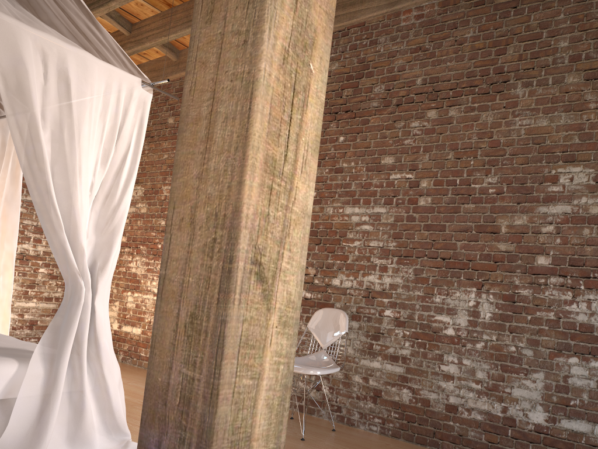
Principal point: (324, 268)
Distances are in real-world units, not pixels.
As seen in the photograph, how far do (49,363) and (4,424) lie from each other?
34 cm

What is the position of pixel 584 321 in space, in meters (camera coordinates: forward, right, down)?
(3.17, 1.60, 0.32)

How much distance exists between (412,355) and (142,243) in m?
3.41

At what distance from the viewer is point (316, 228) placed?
4.38 m

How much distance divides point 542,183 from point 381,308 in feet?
4.73

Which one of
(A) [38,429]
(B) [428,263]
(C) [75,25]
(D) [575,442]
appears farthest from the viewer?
(B) [428,263]

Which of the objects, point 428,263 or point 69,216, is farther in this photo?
point 428,263

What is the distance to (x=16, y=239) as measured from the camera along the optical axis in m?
3.83

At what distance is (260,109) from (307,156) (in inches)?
8.6

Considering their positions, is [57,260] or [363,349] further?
[363,349]

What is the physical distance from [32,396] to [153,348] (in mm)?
1597

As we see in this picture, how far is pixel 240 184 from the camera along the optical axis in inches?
49.7

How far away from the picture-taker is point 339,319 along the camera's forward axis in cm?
399

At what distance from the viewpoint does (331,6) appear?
58.8 inches

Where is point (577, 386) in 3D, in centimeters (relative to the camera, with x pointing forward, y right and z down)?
(315, 155, 72)

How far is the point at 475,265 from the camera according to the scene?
3582 mm

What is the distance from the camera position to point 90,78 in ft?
8.67

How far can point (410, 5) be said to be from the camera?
4057 millimetres

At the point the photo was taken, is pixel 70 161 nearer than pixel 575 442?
Yes

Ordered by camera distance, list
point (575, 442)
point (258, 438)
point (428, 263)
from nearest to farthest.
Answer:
1. point (258, 438)
2. point (575, 442)
3. point (428, 263)

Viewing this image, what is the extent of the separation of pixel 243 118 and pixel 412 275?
2.73 meters

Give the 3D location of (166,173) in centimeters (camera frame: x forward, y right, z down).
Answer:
(559, -172, -103)

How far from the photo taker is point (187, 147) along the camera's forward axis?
1.39 m
